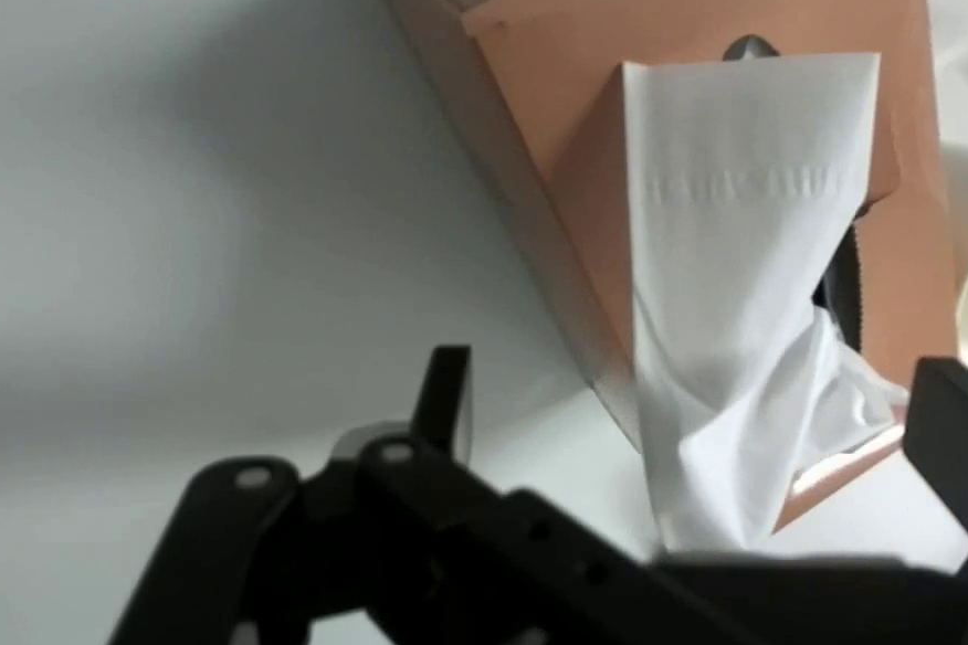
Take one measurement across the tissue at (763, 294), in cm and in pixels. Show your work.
True size ≈ 11.4 cm
Edge pixels: (757, 56), (770, 532)
Apparent size = √((770 - 757)² + (532 - 56)²) = 476 px
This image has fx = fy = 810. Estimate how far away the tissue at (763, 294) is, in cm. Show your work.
Depth = focal length × true size / apparent size = 810 × 11.4 / 476 = 19.4 cm
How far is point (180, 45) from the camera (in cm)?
25.9
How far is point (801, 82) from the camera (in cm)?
17.9
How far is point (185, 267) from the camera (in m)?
0.293
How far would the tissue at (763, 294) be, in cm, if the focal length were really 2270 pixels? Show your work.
Depth = focal length × true size / apparent size = 2270 × 11.4 / 476 = 54.4 cm
